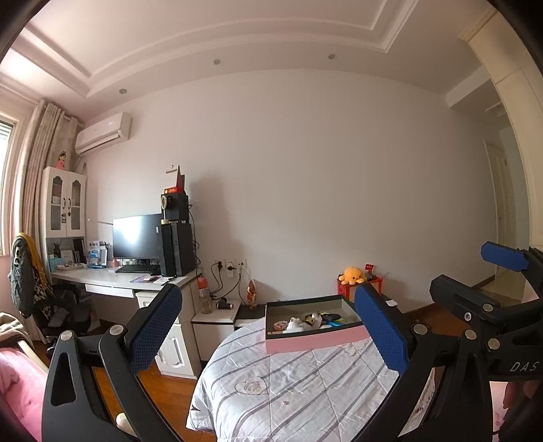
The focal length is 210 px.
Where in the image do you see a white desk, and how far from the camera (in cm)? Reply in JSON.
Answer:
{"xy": [115, 281], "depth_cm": 117.0}

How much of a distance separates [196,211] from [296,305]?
4.055 ft

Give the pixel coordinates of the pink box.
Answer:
(314,326)

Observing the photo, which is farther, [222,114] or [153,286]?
[222,114]

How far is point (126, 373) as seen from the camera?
0.044 m

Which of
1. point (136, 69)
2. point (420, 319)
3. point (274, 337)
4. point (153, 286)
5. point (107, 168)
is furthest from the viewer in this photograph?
point (107, 168)

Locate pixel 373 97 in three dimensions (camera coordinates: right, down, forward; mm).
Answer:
(1096, -1292, 1661)

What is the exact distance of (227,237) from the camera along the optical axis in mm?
1633

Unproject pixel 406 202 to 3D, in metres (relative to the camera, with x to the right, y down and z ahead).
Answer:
(1.295, -0.193, 1.619)

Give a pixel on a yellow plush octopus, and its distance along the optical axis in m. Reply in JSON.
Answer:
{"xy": [353, 275], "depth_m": 1.418}

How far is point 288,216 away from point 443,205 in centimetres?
169.0

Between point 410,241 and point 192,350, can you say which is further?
point 410,241

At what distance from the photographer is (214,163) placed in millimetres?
1664

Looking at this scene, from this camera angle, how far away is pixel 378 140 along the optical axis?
64.88 inches

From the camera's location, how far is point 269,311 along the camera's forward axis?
0.680 meters

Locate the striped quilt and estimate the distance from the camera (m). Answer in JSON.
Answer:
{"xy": [299, 384], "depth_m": 0.323}

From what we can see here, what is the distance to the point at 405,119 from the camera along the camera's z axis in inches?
64.88

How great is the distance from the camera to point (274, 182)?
1646mm

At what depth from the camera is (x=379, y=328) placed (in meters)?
0.078

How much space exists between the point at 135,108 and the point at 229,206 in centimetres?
162.3

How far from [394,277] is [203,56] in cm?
262.7

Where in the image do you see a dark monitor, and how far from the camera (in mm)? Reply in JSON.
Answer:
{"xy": [137, 238], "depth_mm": 1486}
